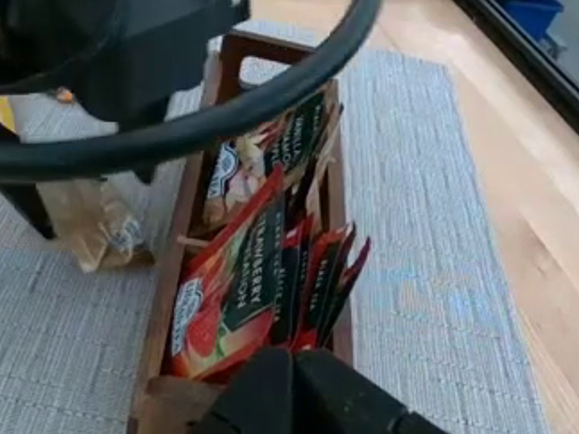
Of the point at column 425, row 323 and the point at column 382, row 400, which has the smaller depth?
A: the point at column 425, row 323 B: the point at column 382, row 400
B
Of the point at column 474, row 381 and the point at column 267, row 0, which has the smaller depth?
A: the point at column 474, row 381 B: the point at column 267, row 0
A
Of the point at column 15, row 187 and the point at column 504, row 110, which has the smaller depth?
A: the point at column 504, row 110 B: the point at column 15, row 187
B
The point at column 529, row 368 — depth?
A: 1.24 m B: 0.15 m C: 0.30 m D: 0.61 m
C
